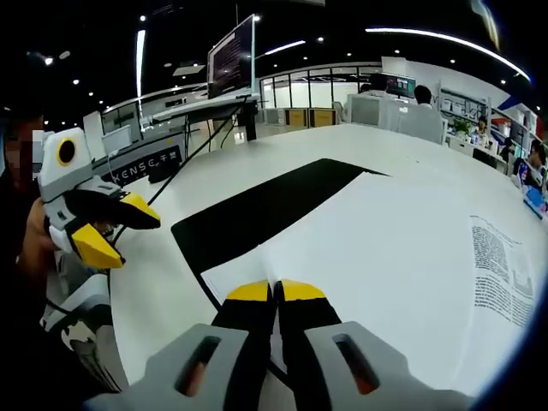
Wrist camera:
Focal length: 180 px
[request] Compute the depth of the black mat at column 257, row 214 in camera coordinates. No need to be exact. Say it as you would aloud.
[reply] eight inches
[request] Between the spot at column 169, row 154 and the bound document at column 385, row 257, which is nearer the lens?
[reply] the bound document at column 385, row 257
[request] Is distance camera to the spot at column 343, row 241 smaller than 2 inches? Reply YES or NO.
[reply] NO
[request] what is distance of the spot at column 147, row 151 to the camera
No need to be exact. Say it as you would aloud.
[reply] forty-eight inches
